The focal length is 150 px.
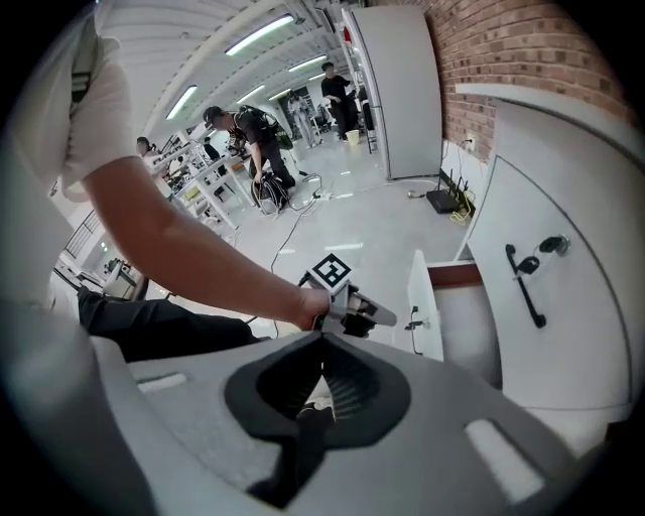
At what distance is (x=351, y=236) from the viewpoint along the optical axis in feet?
3.375

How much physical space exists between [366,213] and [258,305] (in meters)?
1.097

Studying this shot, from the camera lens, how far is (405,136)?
3.168 feet

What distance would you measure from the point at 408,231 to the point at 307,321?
92.0cm

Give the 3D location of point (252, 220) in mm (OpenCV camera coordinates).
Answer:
(-813, -422, 1641)

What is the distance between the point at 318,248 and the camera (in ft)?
3.443

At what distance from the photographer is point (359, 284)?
795 millimetres

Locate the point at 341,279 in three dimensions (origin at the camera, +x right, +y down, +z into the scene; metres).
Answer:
(0.029, 0.037, 0.240)

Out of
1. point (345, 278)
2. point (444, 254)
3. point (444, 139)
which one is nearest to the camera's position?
point (345, 278)

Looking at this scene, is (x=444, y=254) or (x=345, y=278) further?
(x=444, y=254)

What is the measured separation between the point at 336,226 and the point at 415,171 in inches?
37.71

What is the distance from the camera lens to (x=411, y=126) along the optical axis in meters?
0.889

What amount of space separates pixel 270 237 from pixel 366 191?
0.961 m

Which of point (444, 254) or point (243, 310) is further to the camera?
point (444, 254)

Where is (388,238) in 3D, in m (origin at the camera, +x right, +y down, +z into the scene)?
(0.414, -0.117, 0.918)

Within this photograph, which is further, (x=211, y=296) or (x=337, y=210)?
(x=337, y=210)

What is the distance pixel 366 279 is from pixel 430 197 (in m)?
0.828

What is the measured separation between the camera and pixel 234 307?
0.194 m

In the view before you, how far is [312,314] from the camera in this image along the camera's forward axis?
0.237m

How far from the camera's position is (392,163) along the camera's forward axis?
1181mm

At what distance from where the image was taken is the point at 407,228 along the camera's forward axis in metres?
0.917

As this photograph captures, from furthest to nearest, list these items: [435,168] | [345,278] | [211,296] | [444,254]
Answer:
[435,168] > [444,254] > [345,278] > [211,296]

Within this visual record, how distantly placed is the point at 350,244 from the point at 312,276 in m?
0.771
